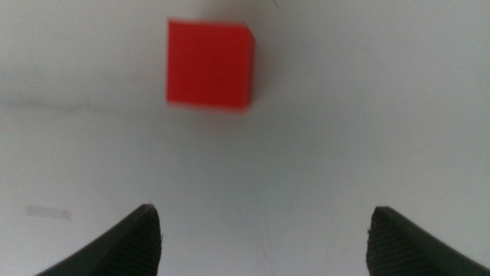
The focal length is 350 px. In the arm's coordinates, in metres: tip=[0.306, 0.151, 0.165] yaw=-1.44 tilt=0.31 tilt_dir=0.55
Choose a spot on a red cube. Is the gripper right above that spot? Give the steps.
Red cube: at (210, 69)
Going straight down, the gripper lands at: (279, 163)
Offset right in the image ≈ -0.037 m
Offset up in the image ≈ 0.064 m
Image right, in the arm's axes = (cos(yaw), sin(yaw)) = (cos(-1.44), sin(-1.44)) = (0.130, -0.991)
Image up, in the arm's axes = (-sin(yaw), cos(yaw)) = (0.991, 0.130)
Move = offset right × image right + offset up × image up = -0.037 × (0.130, -0.991) + 0.064 × (0.991, 0.130) = (0.059, 0.045) m
New position = tip + move = (0.306, 0.151) + (0.059, 0.045) = (0.365, 0.196) m
Distance to move = √(0.059² + 0.045²) = 0.074 m
Lined up (within 0.02 m)? 0.074 ≥ 0.02, so no
